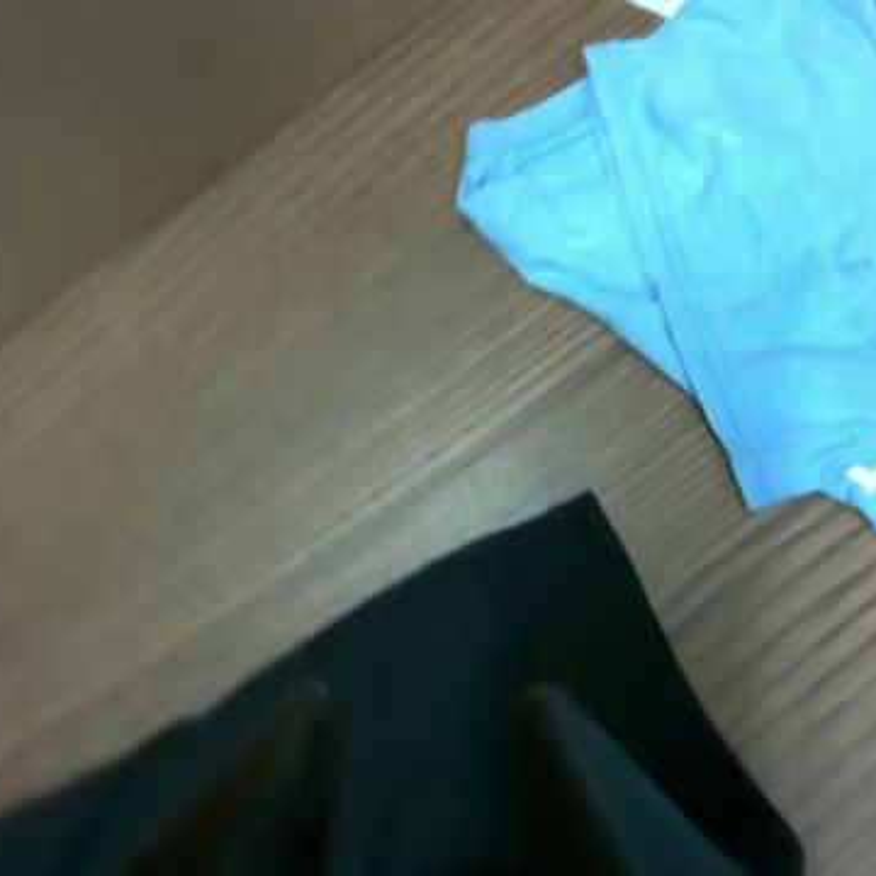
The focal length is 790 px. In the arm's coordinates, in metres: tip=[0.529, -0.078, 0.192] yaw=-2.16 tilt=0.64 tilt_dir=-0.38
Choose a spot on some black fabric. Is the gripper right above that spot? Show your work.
Black fabric: pixel (475, 738)
Spot straight below the gripper: (507, 639)
Offset right in the image ≈ -0.012 m
Offset up in the image ≈ -0.034 m
Image right, in the arm's axes = (cos(yaw), sin(yaw)) = (cos(-2.16), sin(-2.16)) = (-0.556, -0.831)
Image up, in the arm's axes = (-sin(yaw), cos(yaw)) = (0.831, -0.556)
Move = offset right · image right + offset up · image up = -0.012 · (-0.556, -0.831) + (-0.034) · (0.831, -0.556) = (-0.022, 0.029) m
Target = tip + move = (0.529, -0.078) + (-0.022, 0.029) = (0.507, -0.049) m
Distance to move = √((-0.022)² + 0.029²) = 0.036 m
Lined up (within 0.02 m)? 0.036 ≥ 0.02, so no
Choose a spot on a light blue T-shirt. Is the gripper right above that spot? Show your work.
Light blue T-shirt: pixel (855, 193)
Spot straight below the gripper: (507, 639)
Offset right in the image ≈ 0.130 m
Offset up in the image ≈ 0.162 m
Image right, in the arm's axes = (cos(yaw), sin(yaw)) = (cos(-2.16), sin(-2.16)) = (-0.556, -0.831)
Image up, in the arm's axes = (-sin(yaw), cos(yaw)) = (0.831, -0.556)
Move = offset right · image right + offset up · image up = 0.130 · (-0.556, -0.831) + 0.162 · (0.831, -0.556) = (0.062, -0.198) m
Target = tip + move = (0.529, -0.078) + (0.062, -0.198) = (0.591, -0.276) m
Distance to move = √(0.062² + (-0.198)²) = 0.207 m
Lined up (within 0.02 m)? 0.207 ≥ 0.02, so no
